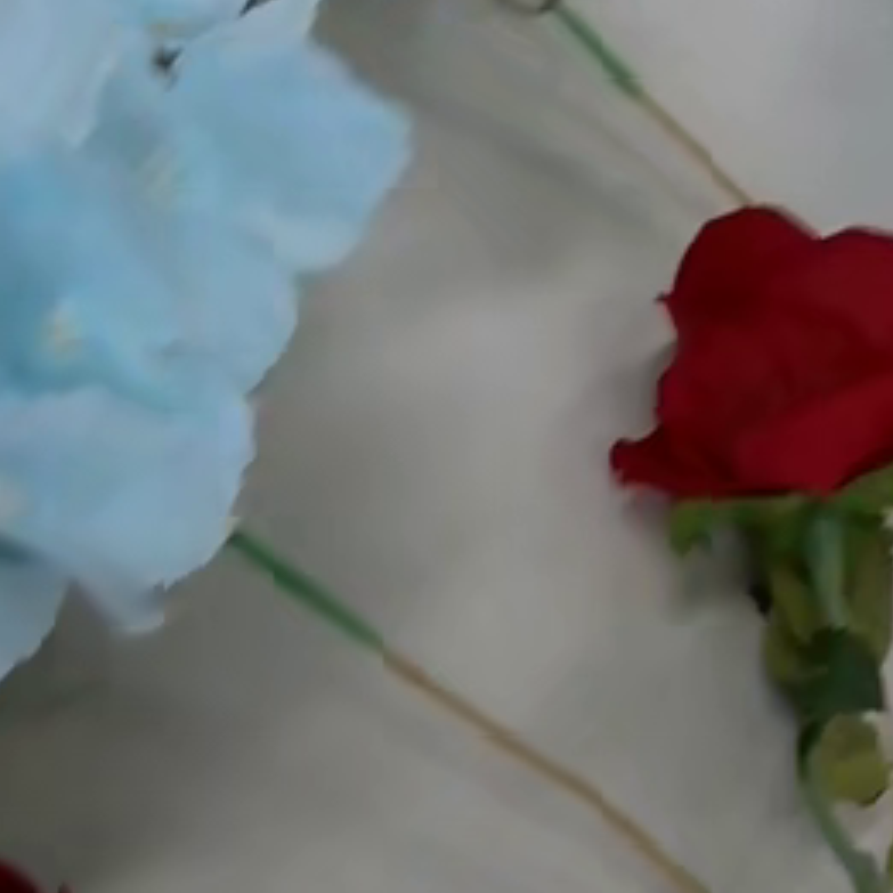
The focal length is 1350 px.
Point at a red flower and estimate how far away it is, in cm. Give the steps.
Pixel: (778, 354)
Endpoints: (802, 492), (857, 231)
Apparent span = sqrt((857 - 802)^2 + (492 - 231)^2) = 267 px
Actual span: about 5.8 cm
Distance = focal length * actual span / apparent span = 1350 * 5.8 / 267 = 29.3 cm
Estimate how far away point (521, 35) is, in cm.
35.5
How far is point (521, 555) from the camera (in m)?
0.303
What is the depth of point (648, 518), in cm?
32.0
